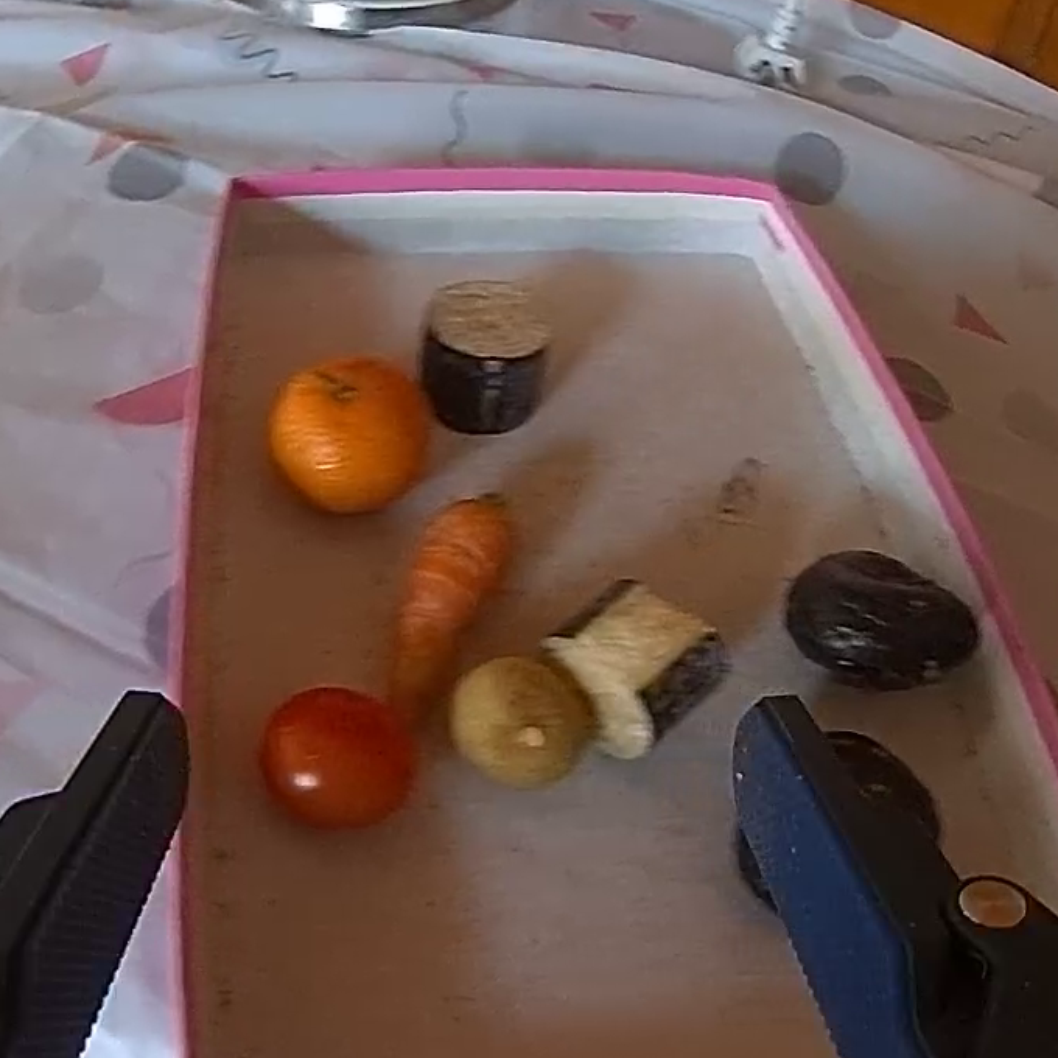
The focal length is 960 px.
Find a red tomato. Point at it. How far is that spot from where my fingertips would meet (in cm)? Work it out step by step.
Where the fingertips would meet: pixel (457, 700), depth ≈ 13.1 cm
Red tomato: pixel (330, 753), depth ≈ 17.7 cm
Forward = object depth - fingertip depth = 17.7 - 13.1 = 4.6 cm
Right of the fingertips ≈ -2.4 cm
Down from the fingertips ≈ 2.4 cm
Total distance = sqrt(forward^2 + right^2 + down^2) = sqrt(4.6^2 + (-2.4)^2 + 2.4^2) = 5.7 cm
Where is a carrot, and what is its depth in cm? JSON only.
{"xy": [461, 557], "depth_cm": 21.5}
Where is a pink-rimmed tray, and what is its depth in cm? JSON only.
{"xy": [512, 1055], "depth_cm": 16.0}
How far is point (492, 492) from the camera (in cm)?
25.2
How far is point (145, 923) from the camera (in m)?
0.18
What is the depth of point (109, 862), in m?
0.09
